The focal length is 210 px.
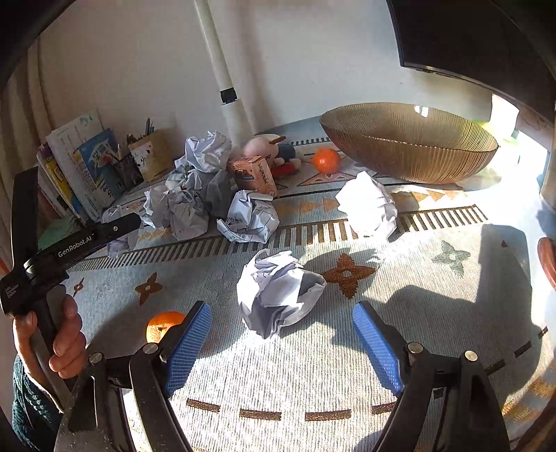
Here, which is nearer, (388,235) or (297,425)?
(297,425)

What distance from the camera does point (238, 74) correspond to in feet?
1.203

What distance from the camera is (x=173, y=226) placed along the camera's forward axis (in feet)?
0.732

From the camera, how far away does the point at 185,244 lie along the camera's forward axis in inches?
9.34

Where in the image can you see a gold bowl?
(410, 142)

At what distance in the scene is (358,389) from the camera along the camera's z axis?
10.0cm

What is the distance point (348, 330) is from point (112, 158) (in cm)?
68.6

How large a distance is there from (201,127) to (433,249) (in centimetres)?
55.1

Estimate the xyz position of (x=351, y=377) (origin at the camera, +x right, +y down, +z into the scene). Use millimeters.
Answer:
(43, 79, 107)

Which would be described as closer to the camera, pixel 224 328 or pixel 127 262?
pixel 224 328

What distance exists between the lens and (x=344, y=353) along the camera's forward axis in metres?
0.119

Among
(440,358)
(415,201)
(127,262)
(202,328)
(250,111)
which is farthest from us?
(250,111)

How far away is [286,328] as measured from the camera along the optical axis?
0.463 ft

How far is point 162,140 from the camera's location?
444 mm

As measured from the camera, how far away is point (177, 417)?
3.97 inches

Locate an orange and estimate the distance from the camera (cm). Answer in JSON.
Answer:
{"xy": [162, 325], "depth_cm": 13.9}

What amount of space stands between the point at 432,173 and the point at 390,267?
11.5cm

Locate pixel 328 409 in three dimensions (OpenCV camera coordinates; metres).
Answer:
(0.028, 0.094, 0.096)

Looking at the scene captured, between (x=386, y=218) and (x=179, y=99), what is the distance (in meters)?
0.544
